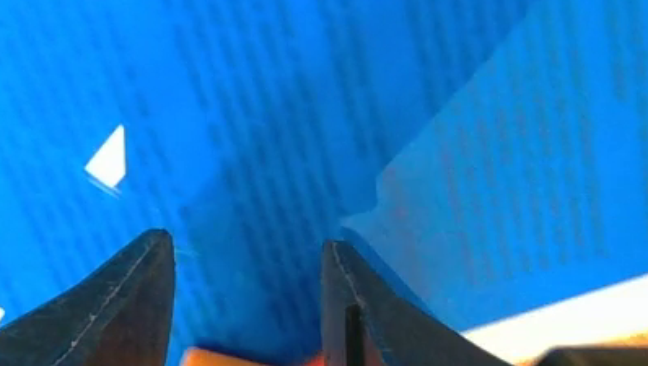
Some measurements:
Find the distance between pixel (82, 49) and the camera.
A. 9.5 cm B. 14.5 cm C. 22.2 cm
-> B
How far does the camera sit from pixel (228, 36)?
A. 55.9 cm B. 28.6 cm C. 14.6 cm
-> C
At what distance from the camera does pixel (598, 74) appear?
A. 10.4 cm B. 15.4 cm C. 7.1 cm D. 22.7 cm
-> B
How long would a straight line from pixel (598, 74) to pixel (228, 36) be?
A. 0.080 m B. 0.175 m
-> A
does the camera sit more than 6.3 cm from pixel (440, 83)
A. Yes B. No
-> A
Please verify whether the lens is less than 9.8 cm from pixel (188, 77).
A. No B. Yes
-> A
